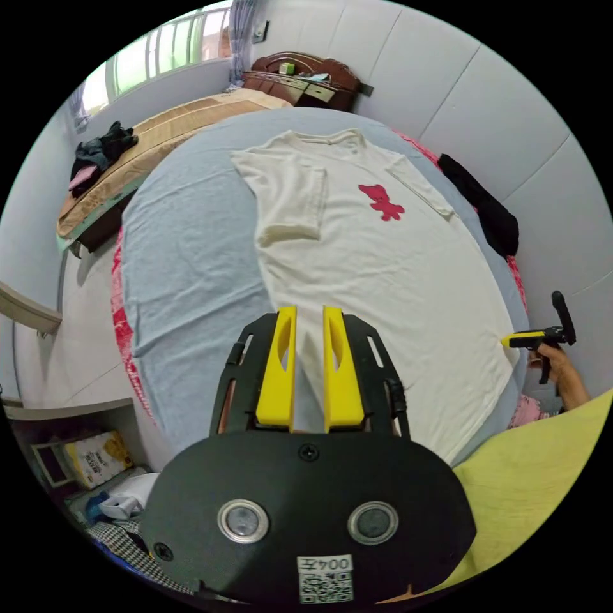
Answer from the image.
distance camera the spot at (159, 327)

Roughly 20 cm.

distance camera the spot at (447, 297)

Roughly 32 cm.

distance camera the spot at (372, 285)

Roughly 28 cm.

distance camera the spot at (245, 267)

Roughly 25 cm.

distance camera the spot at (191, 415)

Roughly 18 cm.

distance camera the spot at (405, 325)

Roughly 28 cm.

